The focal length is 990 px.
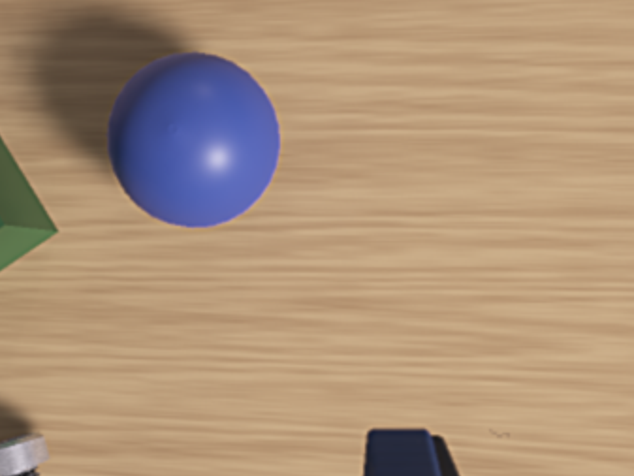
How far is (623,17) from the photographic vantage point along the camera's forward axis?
261 mm

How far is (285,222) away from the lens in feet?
0.879

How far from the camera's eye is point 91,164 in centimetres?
27.4

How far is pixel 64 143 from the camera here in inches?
10.84

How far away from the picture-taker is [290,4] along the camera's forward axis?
0.886 feet

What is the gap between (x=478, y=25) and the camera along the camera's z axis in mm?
265

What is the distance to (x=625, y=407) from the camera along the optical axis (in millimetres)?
257

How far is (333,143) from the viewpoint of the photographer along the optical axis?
0.267 metres

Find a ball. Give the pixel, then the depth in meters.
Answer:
[192,140], 0.228 meters
